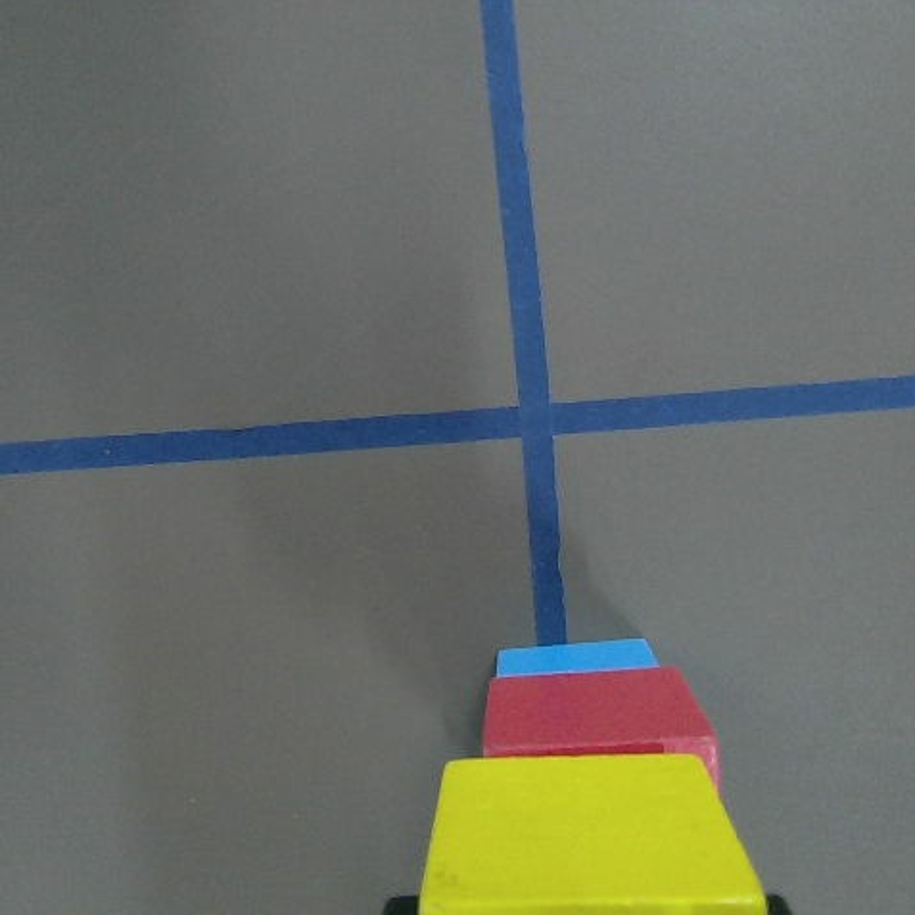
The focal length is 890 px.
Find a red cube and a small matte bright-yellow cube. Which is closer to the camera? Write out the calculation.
Red cube: pixel (599, 712), depth ≈ 22.1 cm
Small matte bright-yellow cube: pixel (595, 841), depth ≈ 14.9 cm
Comparison: 14.9 < 22.1
Answer: small matte bright-yellow cube
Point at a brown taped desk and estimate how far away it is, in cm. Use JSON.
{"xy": [196, 225], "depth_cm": 27.7}
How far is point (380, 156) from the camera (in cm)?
27.5
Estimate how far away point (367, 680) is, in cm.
28.9
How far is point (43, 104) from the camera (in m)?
0.274
